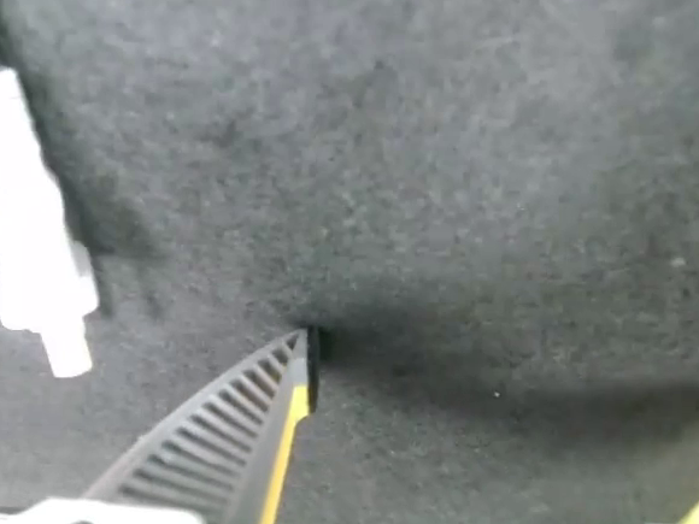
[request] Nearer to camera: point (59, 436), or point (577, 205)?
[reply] Point (577, 205), by the look of it.
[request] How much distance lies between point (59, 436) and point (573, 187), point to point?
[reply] About 6 inches, straight-line.
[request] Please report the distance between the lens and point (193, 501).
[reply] Maybe 3 inches.
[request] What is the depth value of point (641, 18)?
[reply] Looks like 3 inches.
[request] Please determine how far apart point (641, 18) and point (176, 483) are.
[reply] That's roughly 4 inches.
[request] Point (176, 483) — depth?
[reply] It's 3 inches away.
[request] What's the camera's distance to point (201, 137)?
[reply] 4 inches from the camera.
